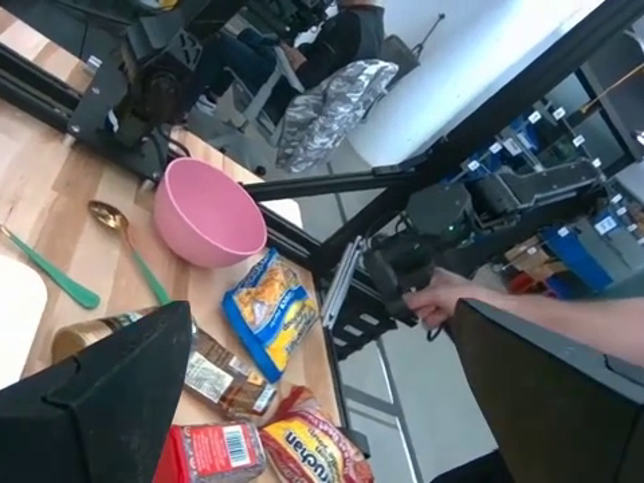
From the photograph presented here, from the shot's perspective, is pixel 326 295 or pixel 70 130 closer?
pixel 70 130

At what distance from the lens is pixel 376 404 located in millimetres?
2230

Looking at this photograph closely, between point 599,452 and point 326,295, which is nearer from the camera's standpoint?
point 599,452

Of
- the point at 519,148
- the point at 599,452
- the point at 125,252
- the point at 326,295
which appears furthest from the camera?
the point at 519,148

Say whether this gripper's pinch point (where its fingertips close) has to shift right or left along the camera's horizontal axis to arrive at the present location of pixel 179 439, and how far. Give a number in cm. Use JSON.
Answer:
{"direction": "left", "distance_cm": 10.5}

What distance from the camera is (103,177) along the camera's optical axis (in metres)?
0.51

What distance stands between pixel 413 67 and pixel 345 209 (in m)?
1.33

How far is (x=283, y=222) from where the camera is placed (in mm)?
747

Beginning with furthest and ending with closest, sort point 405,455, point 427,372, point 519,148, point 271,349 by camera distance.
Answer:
1. point 519,148
2. point 427,372
3. point 405,455
4. point 271,349

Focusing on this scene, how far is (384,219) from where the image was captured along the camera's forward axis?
690 mm

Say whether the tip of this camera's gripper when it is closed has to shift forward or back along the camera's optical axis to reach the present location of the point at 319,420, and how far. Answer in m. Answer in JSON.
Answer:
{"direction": "forward", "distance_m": 0.344}

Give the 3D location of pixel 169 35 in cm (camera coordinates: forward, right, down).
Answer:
(45.8, -16.5, -22.3)

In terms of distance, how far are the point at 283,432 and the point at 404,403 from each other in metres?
2.19

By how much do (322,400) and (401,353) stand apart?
2.33m

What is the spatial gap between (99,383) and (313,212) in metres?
3.27

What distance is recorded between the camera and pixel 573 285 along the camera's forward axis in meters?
5.03

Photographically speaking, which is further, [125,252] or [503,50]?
[503,50]

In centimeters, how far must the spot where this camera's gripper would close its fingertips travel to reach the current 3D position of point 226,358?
37.8

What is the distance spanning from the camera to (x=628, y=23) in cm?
53.8

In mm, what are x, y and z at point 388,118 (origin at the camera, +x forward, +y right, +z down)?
(3996, 593, -1112)

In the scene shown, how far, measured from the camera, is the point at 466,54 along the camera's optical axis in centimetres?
368.9

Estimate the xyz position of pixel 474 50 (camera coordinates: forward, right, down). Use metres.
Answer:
(3.666, 1.245, -1.573)

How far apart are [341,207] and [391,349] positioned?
4.876 ft

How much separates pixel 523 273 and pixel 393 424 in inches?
157.72

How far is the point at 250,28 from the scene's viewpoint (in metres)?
2.03

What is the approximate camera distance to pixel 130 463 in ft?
0.23

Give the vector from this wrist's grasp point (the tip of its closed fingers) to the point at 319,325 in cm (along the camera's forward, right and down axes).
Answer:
(55.5, -0.6, 10.8)
